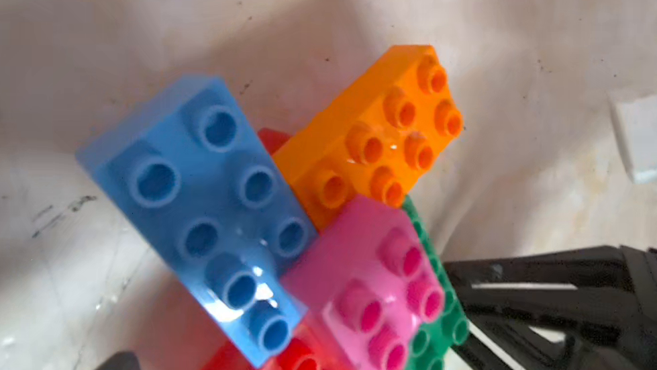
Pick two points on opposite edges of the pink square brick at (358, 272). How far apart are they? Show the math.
Real size ≈ 3.2 cm
Opposite edges: (321, 233), (414, 332)
Size in pixels = √((414 - 321)² + (332 - 233)²) = 136 px
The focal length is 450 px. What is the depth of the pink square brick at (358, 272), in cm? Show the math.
Depth = focal length · real size / size in pixels = 450 · 3.2 / 136 = 10.6 cm
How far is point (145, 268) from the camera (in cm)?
13.1
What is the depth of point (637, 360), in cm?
15.0
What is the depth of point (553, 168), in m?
0.287
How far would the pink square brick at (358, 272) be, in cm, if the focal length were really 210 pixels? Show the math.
Depth = focal length · real size / size in pixels = 210 · 3.2 / 136 = 4.9 cm
